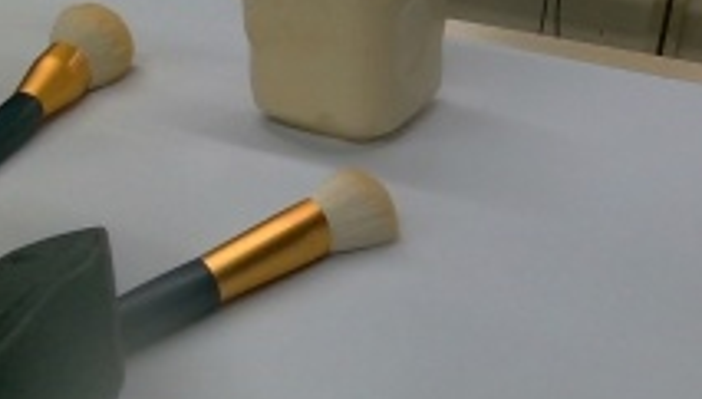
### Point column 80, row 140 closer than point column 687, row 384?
no

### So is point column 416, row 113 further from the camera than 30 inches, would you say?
no

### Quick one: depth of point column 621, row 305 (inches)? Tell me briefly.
Point column 621, row 305 sits 9.4 inches from the camera.

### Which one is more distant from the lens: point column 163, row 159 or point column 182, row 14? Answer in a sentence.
Of the two, point column 163, row 159 and point column 182, row 14, the farther is point column 182, row 14.

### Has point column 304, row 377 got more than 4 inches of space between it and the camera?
yes

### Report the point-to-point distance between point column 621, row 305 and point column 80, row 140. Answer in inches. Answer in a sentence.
The distance of point column 621, row 305 from point column 80, row 140 is about 10.1 inches.

